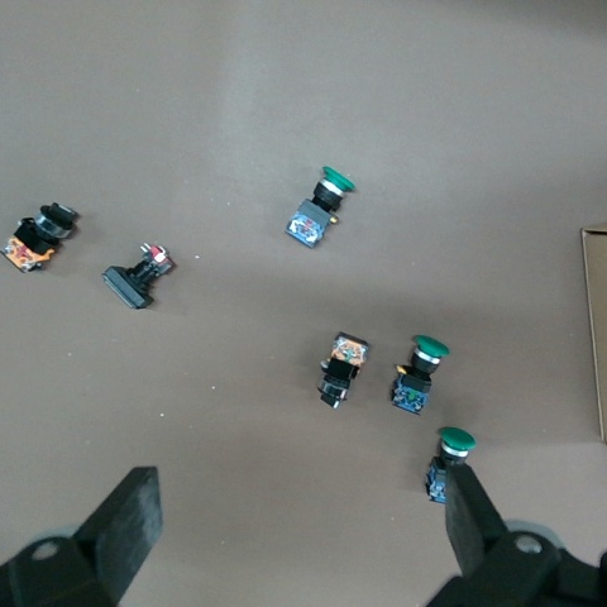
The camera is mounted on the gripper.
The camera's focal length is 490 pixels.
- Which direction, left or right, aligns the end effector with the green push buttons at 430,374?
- My answer: right.
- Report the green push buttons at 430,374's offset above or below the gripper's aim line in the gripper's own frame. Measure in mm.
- The gripper should go 60 millimetres down.
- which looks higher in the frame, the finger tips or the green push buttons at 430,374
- In the frame, the green push buttons at 430,374 appears higher than the finger tips.
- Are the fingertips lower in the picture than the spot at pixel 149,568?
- No.
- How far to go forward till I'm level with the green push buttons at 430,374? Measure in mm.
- 371 millimetres along the approach axis.
